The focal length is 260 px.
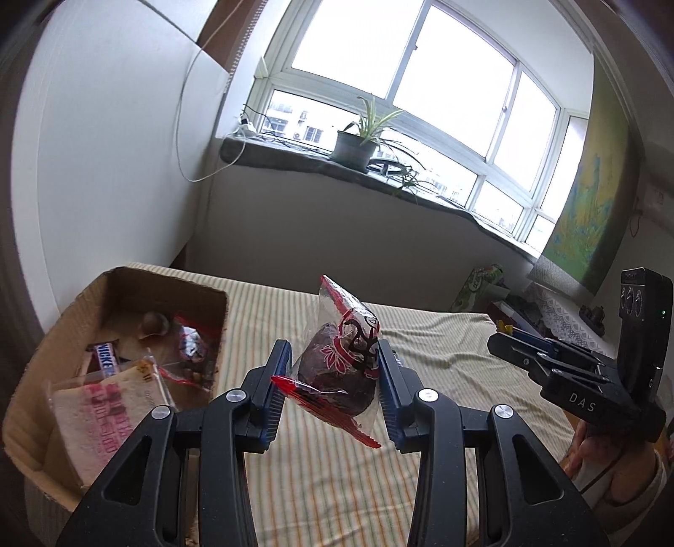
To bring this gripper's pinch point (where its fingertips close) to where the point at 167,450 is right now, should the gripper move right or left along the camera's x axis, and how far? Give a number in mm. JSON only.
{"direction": "left", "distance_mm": 46}

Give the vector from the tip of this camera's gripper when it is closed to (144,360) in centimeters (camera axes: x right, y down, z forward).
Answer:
(-15.0, 3.0, 3.0)

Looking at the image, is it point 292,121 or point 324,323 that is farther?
point 292,121

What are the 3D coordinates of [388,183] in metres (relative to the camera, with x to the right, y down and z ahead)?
(0.179, -0.310, 0.774)

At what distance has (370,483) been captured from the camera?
0.188 metres

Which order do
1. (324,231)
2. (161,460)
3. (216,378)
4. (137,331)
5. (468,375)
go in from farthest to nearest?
(324,231), (468,375), (137,331), (216,378), (161,460)

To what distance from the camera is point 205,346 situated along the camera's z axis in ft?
0.770

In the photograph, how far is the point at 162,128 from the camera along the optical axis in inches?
12.39

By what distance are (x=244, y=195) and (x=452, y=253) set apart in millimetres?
795

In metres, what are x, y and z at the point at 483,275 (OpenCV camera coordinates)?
(0.642, -0.019, 0.972)

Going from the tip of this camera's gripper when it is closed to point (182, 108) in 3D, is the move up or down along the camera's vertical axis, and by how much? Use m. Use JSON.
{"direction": "up", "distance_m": 0.363}

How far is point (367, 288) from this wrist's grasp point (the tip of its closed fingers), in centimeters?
83.5

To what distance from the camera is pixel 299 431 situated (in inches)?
8.69

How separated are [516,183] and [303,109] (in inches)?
68.47

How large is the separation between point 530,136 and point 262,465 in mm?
2519

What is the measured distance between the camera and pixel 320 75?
113.5 centimetres

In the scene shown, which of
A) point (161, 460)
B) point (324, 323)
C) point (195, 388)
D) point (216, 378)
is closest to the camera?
point (161, 460)

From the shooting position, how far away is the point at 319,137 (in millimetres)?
1343

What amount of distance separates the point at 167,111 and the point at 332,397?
1.592ft

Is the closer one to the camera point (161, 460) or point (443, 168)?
point (161, 460)

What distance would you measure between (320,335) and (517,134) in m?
2.301

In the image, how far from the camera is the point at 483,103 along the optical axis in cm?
130.5

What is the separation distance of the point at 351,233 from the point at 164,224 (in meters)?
0.562

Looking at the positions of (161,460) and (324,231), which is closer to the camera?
(161,460)

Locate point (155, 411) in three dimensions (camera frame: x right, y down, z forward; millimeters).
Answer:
(-57, 43, 62)

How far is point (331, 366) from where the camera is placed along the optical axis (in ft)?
0.310

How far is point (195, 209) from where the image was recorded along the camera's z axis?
2.267 ft
